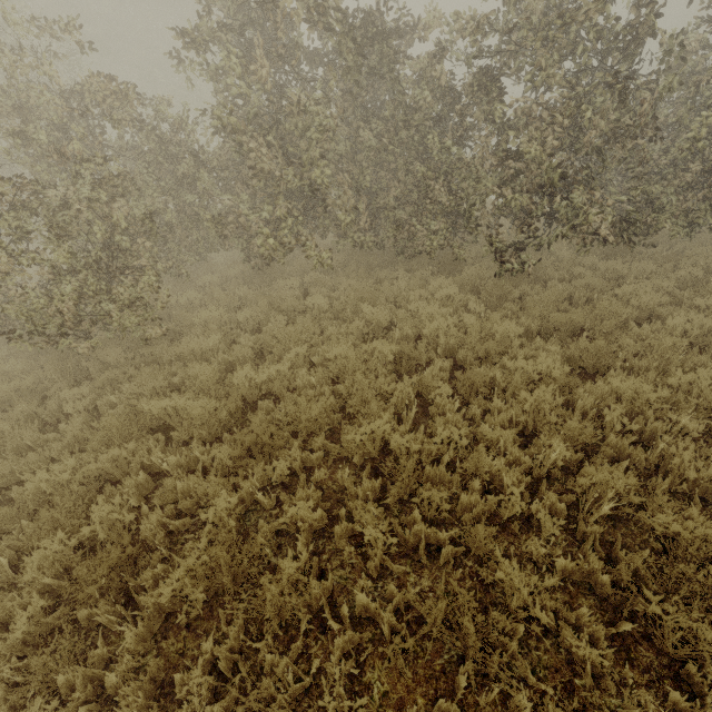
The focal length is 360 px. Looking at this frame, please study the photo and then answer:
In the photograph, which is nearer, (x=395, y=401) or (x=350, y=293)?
(x=395, y=401)

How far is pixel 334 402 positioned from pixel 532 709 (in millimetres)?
3659

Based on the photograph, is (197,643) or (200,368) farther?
(200,368)

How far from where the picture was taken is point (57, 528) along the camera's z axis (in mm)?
4117

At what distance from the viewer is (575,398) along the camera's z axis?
17.5ft

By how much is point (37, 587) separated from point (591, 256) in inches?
451

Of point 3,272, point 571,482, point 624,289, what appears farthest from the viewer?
point 624,289

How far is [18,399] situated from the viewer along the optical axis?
6371 millimetres

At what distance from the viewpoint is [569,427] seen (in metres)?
4.43

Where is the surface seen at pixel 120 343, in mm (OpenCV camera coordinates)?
(-4934, -268, 7465)

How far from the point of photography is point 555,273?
28.1 feet

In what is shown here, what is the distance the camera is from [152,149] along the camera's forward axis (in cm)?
807

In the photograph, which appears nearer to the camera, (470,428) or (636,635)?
(636,635)

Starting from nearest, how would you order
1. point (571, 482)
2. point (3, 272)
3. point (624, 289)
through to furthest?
point (571, 482), point (3, 272), point (624, 289)

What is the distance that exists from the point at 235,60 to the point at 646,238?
9220 mm

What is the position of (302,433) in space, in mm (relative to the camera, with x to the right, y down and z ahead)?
(-832, 1193, 5492)

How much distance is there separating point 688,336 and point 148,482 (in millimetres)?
9300

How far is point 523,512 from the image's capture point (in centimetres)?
416

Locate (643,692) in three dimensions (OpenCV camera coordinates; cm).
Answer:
(230, 269, 284)

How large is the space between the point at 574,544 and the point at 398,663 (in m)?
2.21

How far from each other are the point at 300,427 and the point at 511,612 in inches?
132

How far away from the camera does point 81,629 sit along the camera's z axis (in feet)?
11.7

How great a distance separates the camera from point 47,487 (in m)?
4.55
